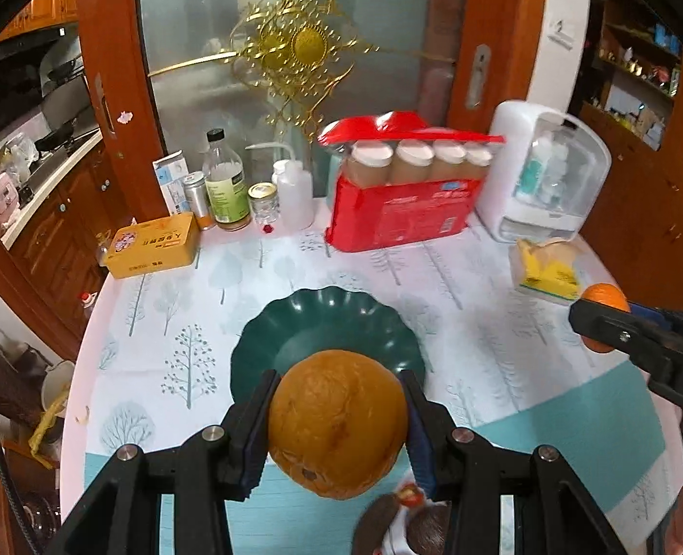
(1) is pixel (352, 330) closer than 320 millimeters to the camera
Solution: No.
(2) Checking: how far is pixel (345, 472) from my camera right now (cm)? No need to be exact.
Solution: The camera is 7 centimeters from pixel (345, 472).
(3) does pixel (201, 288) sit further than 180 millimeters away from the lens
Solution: Yes.
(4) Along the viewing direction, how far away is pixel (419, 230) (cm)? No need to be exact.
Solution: About 51 centimeters.
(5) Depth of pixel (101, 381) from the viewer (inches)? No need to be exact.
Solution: Its depth is about 13 inches.
